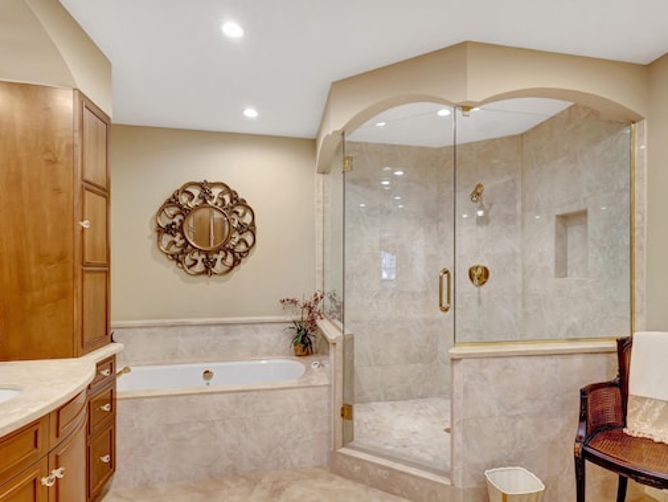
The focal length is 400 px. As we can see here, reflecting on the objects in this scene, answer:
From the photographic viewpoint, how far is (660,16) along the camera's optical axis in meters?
1.88

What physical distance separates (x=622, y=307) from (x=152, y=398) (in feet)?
10.3

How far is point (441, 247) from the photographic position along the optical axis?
3.49 m

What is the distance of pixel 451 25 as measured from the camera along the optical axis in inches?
80.7

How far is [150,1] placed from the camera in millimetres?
2020

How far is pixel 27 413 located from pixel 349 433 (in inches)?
77.3

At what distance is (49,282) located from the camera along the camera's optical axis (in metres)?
2.07

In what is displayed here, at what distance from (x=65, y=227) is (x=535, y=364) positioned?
261 cm

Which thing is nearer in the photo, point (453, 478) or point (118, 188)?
point (453, 478)

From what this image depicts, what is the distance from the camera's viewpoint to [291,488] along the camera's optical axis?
2532 millimetres

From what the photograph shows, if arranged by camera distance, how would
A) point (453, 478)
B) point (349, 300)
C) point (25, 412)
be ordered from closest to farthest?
1. point (25, 412)
2. point (453, 478)
3. point (349, 300)

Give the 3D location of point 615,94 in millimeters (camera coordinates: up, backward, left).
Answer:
(952, -2312, -1722)

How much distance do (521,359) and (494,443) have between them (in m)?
0.50

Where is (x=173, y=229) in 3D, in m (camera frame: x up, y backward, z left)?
(0.19, -3.82, 1.46)

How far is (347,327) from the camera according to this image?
311 centimetres

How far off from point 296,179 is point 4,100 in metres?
2.35

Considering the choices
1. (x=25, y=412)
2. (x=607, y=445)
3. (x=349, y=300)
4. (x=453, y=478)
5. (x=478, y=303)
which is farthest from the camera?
(x=349, y=300)

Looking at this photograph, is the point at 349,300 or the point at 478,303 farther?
the point at 349,300

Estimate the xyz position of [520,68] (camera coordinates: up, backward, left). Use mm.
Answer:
(1050, -2234, -1079)

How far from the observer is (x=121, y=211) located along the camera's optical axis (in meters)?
3.80

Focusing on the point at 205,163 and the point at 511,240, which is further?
the point at 205,163

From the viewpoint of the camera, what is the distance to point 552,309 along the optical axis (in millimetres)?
2777

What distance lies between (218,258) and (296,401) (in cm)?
168
